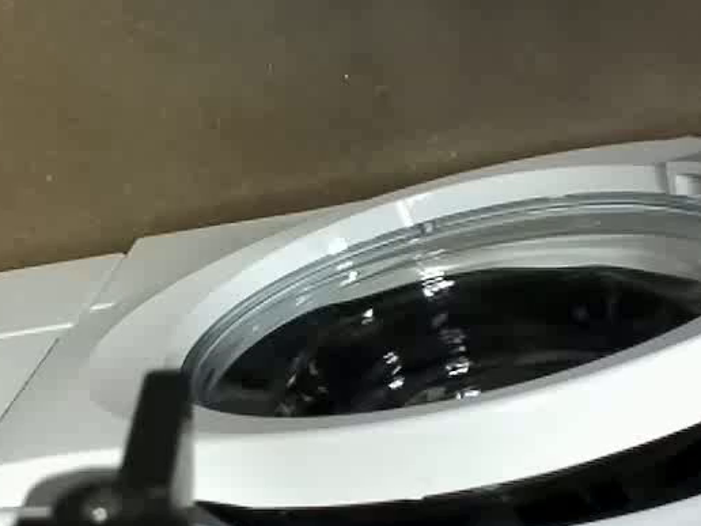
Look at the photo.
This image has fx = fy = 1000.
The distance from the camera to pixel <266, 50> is 107.4 cm.
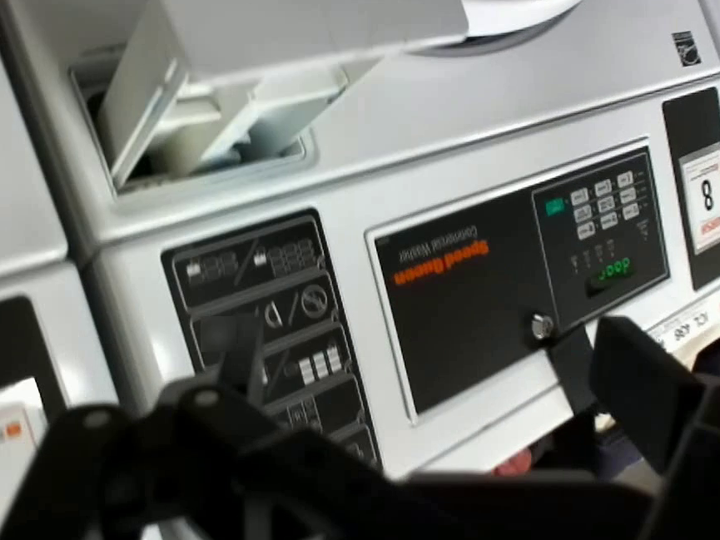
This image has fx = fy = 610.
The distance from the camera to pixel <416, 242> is 45.3 cm.
